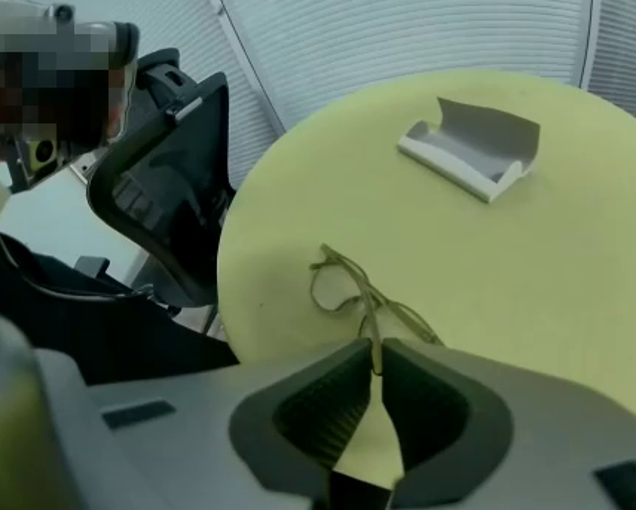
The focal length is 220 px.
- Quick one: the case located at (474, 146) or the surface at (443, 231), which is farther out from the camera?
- The case located at (474, 146)
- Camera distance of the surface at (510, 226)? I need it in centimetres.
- 16.1cm
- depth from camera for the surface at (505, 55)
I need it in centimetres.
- 34.6cm
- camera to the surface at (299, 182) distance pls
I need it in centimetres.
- 33.9cm
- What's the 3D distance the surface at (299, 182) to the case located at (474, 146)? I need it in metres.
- 0.261m
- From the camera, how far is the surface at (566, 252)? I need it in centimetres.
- 12.2cm
